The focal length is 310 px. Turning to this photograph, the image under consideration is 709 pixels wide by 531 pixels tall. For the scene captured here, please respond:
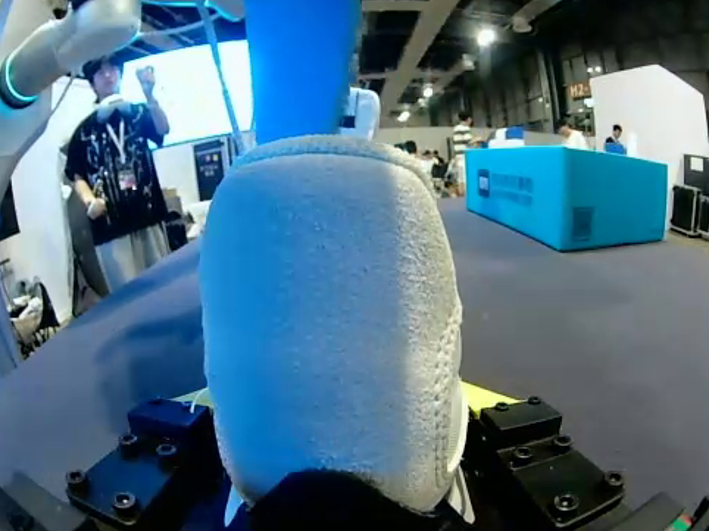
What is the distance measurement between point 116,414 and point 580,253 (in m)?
0.508

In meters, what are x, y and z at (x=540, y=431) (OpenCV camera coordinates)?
(0.053, 0.046, 0.066)

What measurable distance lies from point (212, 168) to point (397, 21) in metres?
4.656

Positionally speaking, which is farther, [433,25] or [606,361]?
[433,25]

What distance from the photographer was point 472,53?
18.173 feet

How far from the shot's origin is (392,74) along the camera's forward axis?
5.962 m

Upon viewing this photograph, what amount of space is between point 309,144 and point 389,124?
6.832 m

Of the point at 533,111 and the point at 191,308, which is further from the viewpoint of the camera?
the point at 533,111

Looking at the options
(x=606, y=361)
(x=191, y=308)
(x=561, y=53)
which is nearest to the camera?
(x=606, y=361)

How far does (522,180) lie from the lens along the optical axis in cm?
42.3

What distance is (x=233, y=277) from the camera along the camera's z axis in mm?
60

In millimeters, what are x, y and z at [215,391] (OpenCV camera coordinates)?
(-31, 28, 60)

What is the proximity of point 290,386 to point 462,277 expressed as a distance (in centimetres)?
28.6

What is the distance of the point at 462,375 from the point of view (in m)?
0.169

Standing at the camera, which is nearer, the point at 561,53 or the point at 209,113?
the point at 209,113

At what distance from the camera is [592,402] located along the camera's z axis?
120 millimetres

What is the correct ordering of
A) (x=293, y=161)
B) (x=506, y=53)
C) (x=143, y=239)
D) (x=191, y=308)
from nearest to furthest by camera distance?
1. (x=293, y=161)
2. (x=191, y=308)
3. (x=143, y=239)
4. (x=506, y=53)

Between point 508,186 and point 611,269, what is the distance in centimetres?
24.6

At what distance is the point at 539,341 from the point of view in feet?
0.606

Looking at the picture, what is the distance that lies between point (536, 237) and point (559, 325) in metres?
0.255

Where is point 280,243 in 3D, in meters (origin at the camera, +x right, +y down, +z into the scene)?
(-0.014, -0.004, 0.059)

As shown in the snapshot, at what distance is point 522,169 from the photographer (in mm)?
418

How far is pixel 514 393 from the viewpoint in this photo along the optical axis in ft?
0.476
